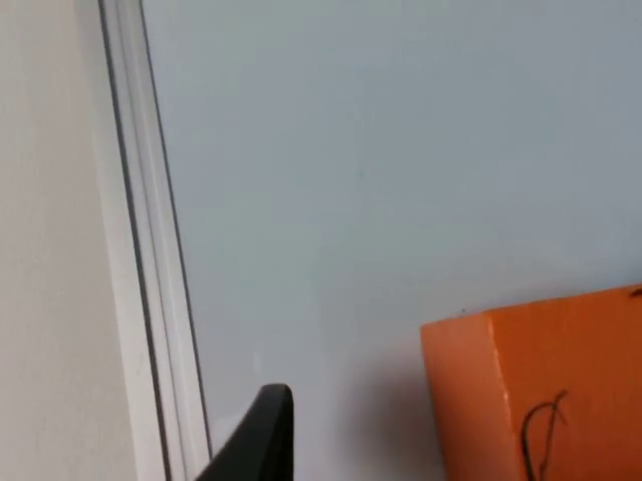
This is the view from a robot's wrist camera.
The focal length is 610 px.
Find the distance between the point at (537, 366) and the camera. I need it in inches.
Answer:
Approx. 4.4 inches.
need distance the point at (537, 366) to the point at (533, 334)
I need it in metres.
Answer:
Approx. 0.006 metres.
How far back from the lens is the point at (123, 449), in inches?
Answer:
Approx. 6.6 inches.
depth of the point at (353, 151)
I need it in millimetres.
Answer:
Approx. 183 millimetres.
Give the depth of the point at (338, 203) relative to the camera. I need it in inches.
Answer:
Approx. 7.1 inches.
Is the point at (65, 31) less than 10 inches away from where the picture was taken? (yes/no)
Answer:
Yes.
